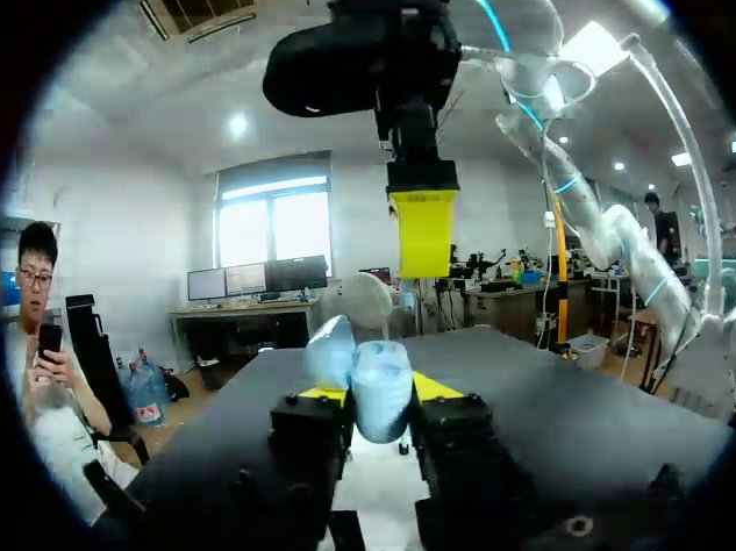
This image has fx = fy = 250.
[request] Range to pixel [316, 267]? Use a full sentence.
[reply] From the viewpoint of this photo, pixel [316, 267] is 245.0 cm away.
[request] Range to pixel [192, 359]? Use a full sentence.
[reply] From the viewpoint of this photo, pixel [192, 359] is 224.9 cm away.
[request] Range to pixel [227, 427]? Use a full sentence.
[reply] From the viewpoint of this photo, pixel [227, 427] is 26.1 cm away.
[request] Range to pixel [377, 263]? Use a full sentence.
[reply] From the viewpoint of this photo, pixel [377, 263] is 279.4 cm away.
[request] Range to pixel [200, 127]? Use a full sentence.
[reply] From the viewpoint of this photo, pixel [200, 127] is 171.0 cm away.
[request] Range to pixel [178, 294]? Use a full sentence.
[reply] From the viewpoint of this photo, pixel [178, 294] is 219.3 cm away.
